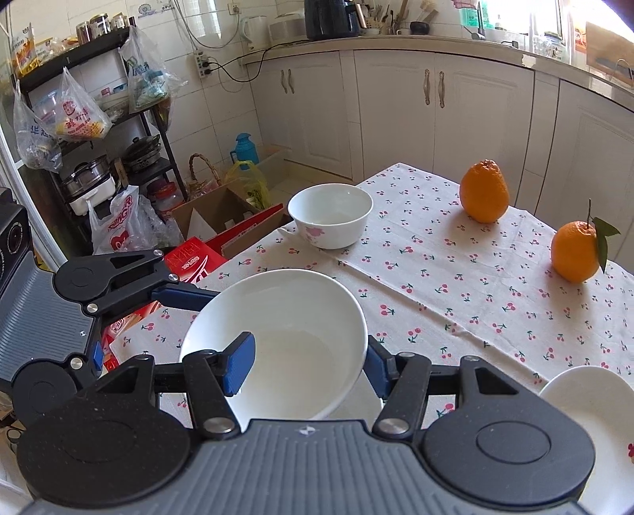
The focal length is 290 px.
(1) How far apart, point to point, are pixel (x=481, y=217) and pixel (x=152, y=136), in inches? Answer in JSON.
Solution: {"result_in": 58.5}
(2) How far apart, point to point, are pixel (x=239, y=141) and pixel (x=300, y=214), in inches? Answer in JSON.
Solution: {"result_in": 56.0}
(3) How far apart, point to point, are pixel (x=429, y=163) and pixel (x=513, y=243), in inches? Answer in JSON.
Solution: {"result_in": 34.1}
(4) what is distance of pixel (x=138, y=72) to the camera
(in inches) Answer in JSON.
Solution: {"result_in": 33.6}
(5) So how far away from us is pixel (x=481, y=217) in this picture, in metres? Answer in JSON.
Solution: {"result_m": 0.379}
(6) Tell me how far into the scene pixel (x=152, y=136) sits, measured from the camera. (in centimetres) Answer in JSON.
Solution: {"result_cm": 124.5}
